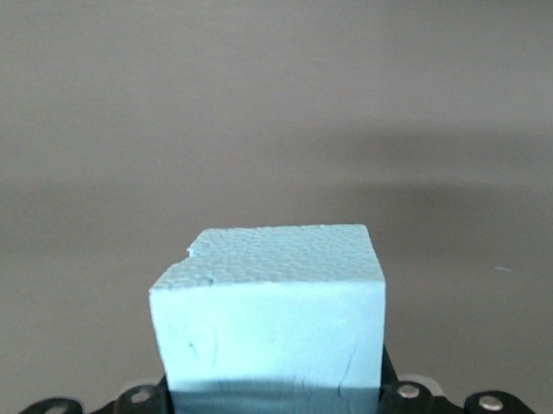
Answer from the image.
Checking: how far is the block near (271, 307) from my camera right now in m?
Answer:
about 0.110 m
Checking: how far is the surface at (477, 356) from my camera right now in m?
Answer:
about 0.459 m
Checking: how far is the surface at (95, 192) from my camera right now in m?
Answer:
about 0.435 m
